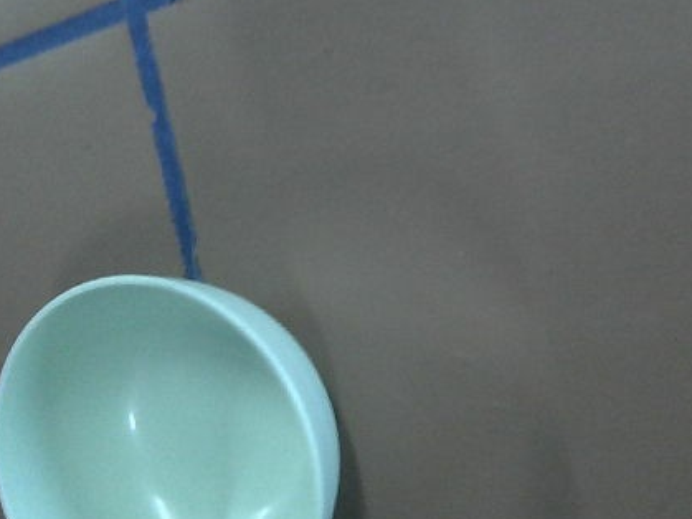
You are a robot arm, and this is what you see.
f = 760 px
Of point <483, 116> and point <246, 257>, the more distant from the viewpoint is point <246, 257>.
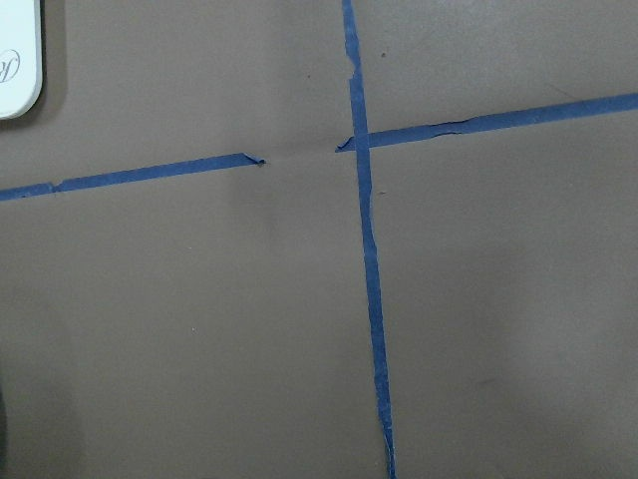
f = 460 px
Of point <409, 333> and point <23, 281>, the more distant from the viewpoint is point <23, 281>.
